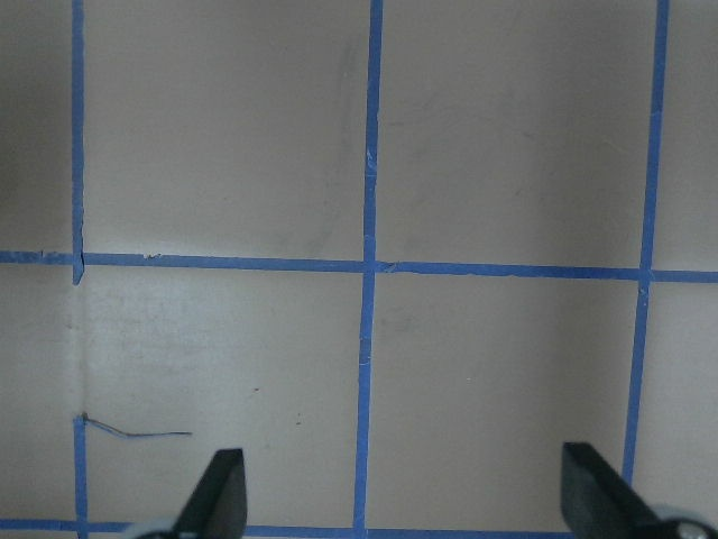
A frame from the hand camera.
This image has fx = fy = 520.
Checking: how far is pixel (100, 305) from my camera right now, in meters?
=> 0.445 m
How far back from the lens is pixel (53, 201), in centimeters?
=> 43.6 cm
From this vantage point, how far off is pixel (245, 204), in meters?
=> 0.439 m
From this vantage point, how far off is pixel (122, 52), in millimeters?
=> 425 mm
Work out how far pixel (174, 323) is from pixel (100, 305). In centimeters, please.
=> 6.4 cm
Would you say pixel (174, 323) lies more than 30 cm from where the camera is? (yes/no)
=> yes
